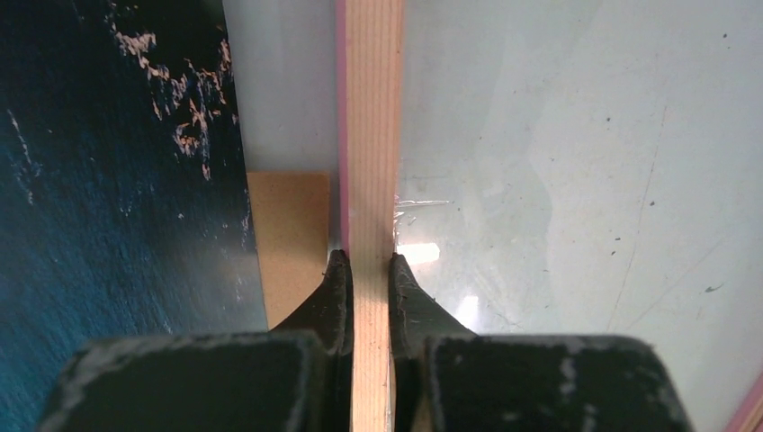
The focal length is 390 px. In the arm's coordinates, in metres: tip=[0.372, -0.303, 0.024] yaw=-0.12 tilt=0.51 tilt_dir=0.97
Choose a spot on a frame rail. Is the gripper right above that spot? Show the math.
Frame rail: at (373, 162)
Going straight down, the gripper lands at: (374, 252)
Error right in the picture ≈ -0.002 m
Error up in the picture ≈ 0.042 m
Picture right, in the arm's axes = (cos(yaw), sin(yaw)) = (cos(-0.12), sin(-0.12)) = (0.993, -0.120)
Picture up, in the arm's axes = (-sin(yaw), cos(yaw)) = (0.120, 0.993)
Move = error right × picture right + error up × picture up = -0.002 × (0.993, -0.120) + 0.042 × (0.120, 0.993) = (0.003, 0.042) m
Target = tip + move = (0.372, -0.303) + (0.003, 0.042) = (0.375, -0.261) m
Distance to move = √(0.003² + 0.042²) = 0.042 m
Lined up (within 0.02 m)? 0.042 ≥ 0.02, so no
